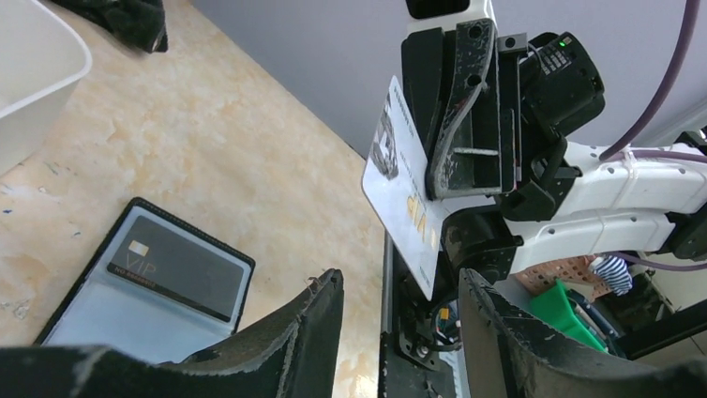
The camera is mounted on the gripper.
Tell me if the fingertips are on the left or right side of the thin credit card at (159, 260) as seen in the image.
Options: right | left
right
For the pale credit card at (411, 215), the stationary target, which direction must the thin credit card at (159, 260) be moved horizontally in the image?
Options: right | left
right
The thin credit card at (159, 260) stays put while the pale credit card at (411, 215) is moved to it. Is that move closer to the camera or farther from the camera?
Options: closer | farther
farther
